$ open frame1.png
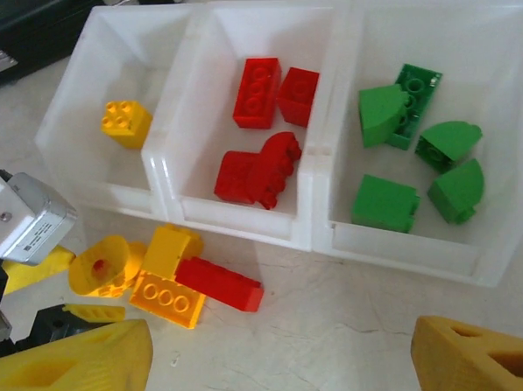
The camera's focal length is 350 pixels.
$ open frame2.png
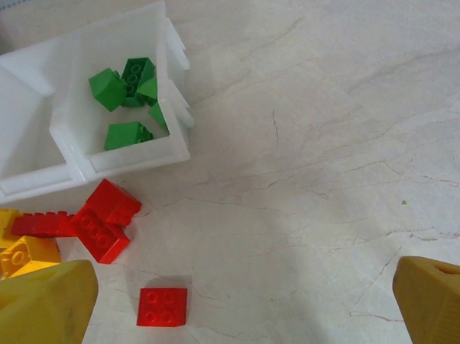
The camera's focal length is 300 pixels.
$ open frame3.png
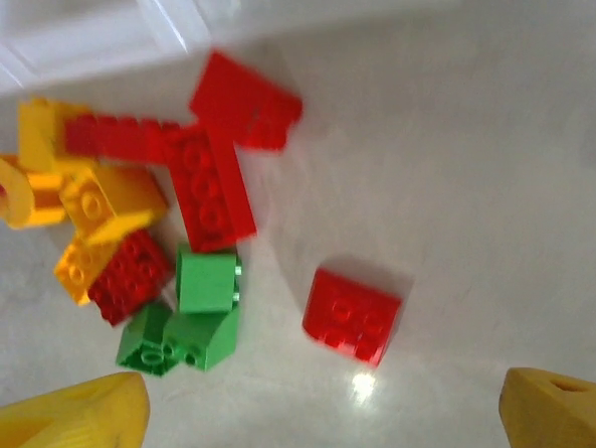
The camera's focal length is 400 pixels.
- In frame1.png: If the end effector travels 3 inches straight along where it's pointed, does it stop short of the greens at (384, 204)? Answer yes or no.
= yes
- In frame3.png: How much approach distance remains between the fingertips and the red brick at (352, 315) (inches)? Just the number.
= 3.3
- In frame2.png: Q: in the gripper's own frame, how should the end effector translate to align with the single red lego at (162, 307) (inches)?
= 2.8 to the left, then 6.2 down
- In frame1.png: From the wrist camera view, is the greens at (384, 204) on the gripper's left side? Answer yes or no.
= no
